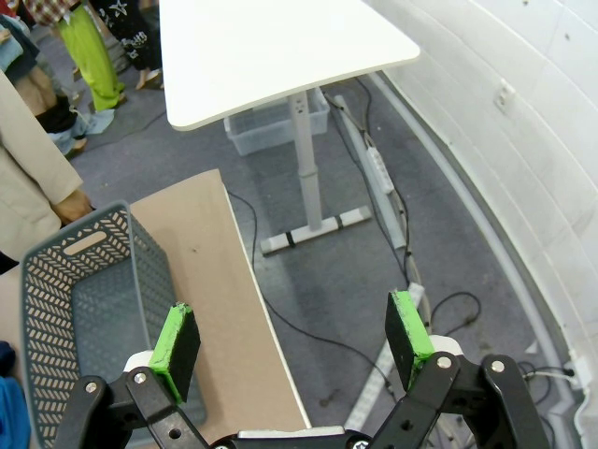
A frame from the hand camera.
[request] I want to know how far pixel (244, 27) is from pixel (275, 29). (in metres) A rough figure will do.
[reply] 0.11 metres
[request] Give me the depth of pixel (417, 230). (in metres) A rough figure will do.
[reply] 1.46 metres
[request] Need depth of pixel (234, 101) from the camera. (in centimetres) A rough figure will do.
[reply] 68 centimetres
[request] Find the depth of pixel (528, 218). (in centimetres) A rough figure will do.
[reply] 104 centimetres
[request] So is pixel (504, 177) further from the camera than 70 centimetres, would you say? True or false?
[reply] true
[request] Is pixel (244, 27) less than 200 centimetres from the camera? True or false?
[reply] true
